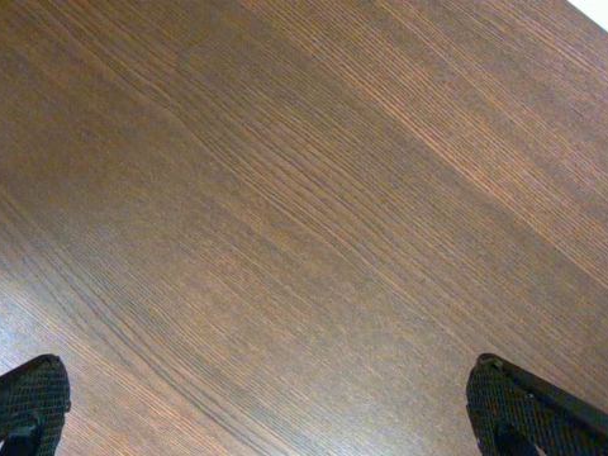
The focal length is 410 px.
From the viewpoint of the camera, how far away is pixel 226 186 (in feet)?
1.024

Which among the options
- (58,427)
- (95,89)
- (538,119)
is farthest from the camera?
(538,119)

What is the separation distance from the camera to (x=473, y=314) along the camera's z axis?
1.071ft

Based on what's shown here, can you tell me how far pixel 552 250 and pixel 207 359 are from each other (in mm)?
279

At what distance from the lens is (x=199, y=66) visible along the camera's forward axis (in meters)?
0.308

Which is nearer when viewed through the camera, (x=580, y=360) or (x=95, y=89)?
(x=95, y=89)

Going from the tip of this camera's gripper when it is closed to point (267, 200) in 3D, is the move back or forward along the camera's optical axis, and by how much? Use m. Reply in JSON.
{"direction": "forward", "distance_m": 0.220}

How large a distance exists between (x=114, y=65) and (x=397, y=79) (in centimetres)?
21.6

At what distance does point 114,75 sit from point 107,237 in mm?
125

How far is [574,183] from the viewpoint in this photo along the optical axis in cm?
32.7

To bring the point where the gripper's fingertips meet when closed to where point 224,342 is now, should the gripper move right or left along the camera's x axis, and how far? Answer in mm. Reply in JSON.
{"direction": "left", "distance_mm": 54}

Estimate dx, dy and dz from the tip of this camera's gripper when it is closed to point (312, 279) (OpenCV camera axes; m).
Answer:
(0.014, 0.005, 0.224)

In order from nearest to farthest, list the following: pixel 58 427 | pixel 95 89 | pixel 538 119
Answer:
pixel 58 427 → pixel 95 89 → pixel 538 119

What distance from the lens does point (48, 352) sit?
0.309 m

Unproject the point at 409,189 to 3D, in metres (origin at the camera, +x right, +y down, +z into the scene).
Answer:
(0.080, -0.029, 0.320)

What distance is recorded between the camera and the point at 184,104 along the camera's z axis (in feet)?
1.010

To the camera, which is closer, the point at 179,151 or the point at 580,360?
the point at 179,151

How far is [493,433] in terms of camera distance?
89mm

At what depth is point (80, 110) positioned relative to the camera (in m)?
0.304

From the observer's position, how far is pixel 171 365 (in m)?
0.315

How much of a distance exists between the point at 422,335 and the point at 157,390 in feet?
0.695

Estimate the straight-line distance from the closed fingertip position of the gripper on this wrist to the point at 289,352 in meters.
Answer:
0.234

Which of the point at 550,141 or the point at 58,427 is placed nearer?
the point at 58,427

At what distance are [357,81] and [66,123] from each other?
0.741 feet

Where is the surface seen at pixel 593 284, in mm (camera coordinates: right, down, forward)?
(221, 43, 331)

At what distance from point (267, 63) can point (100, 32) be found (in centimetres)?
13.1

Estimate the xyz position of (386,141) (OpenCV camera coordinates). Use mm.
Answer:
(62, -66, 318)
